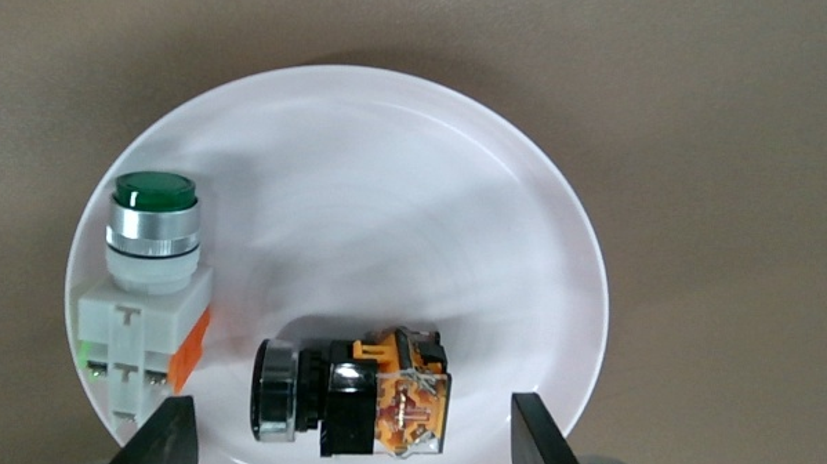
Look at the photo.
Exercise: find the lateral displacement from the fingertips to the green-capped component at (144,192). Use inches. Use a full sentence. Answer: Centering the tool tip on the green-capped component at (144,192) calls for a sideways translation of 2.4 in to the left.
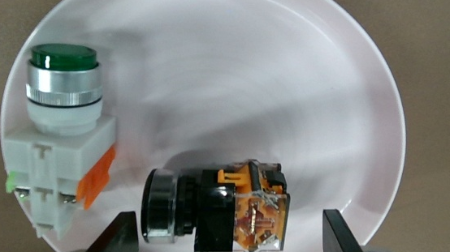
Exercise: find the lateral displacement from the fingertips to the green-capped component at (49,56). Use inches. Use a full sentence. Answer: Centering the tool tip on the green-capped component at (49,56) calls for a sideways translation of 2.6 in to the left.
